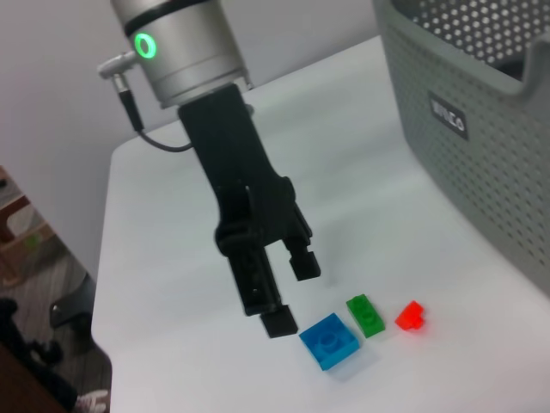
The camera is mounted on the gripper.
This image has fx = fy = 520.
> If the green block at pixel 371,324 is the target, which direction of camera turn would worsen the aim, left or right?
left
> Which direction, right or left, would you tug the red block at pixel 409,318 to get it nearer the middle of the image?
left
